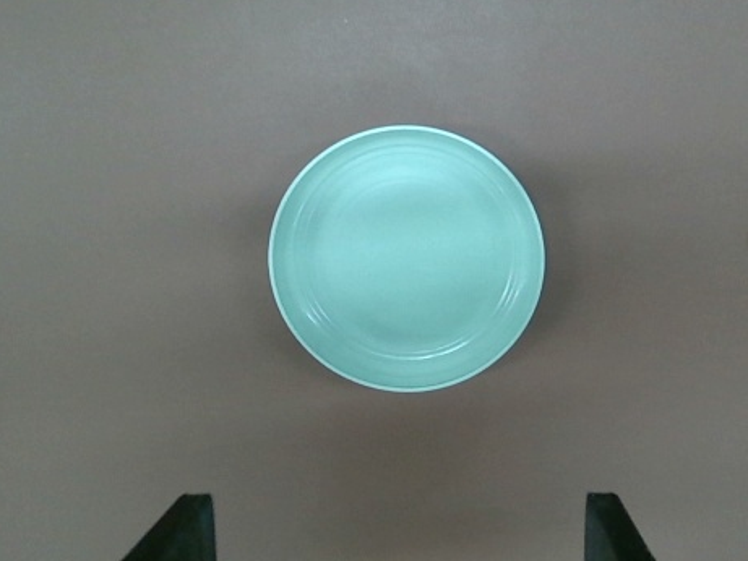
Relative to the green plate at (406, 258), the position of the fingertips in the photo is lower.
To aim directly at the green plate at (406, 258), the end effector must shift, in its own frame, up.
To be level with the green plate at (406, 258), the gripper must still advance 31 centimetres.
